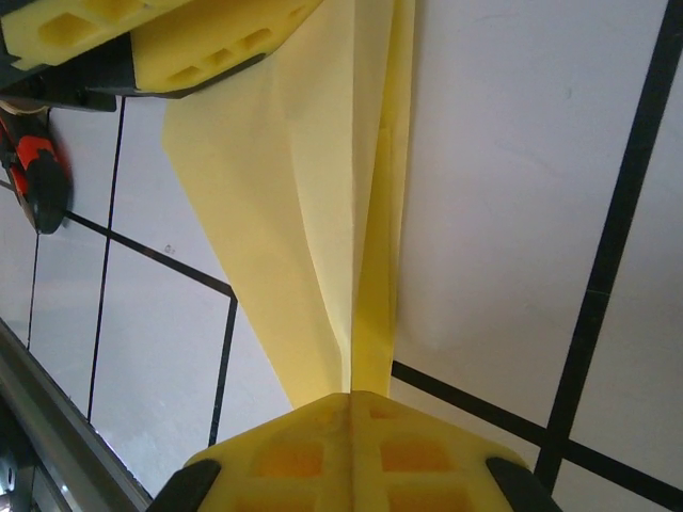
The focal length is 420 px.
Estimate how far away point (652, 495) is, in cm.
7.1
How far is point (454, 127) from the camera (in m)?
0.093
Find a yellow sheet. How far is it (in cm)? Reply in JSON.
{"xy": [271, 149], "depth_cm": 12.8}
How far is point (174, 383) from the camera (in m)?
0.164
